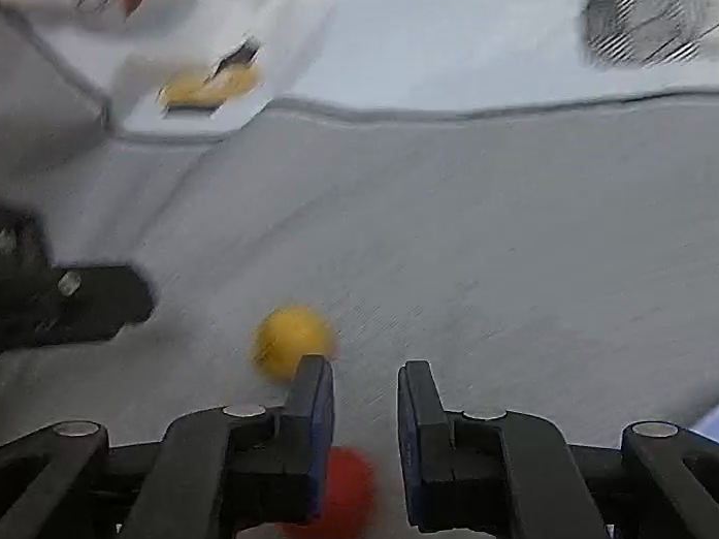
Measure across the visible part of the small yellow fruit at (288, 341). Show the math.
Real size: about 2.9 cm
Opposite edges: (255, 362), (324, 319)
Size in pixels = sqrt((324 - 255)^2 + (362 - 319)^2) = 81 px
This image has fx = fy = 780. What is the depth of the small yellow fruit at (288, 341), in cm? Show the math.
Depth = focal length * real size / size in pixels = 780 * 2.9 / 81 = 27.9 cm
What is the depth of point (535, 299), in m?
0.268
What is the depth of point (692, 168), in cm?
28.6
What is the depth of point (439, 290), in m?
0.284
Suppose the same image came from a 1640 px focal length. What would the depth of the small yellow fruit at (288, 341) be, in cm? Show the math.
Depth = focal length * real size / size in pixels = 1640 * 2.9 / 81 = 58.7 cm
